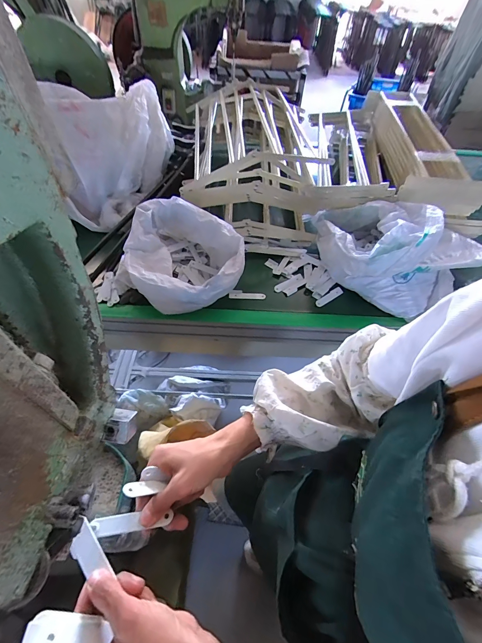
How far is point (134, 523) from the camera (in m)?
0.318
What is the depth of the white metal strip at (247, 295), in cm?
80.0
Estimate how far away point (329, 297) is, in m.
0.807
